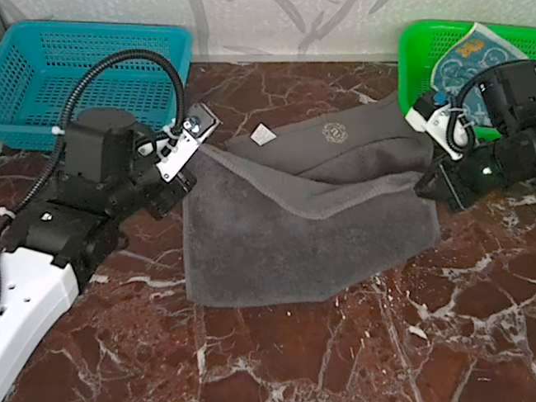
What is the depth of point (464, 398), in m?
0.830
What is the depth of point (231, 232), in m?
0.910
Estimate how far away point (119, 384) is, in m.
0.840
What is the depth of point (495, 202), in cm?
102.9
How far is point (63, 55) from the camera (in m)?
1.194
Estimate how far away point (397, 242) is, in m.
0.940
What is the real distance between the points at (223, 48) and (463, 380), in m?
0.756
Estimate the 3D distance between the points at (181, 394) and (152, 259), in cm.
21.1
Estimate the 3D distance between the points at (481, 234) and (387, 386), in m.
0.298
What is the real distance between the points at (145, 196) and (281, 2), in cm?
61.9
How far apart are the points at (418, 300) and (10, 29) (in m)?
0.881
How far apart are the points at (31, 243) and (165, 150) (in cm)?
17.7
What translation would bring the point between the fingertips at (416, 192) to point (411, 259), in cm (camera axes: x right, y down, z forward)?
1.8, 12.0, 11.7
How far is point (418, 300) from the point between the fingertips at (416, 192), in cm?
19.6
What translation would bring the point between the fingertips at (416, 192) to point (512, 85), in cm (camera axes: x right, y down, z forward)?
6.8, -13.9, -16.3
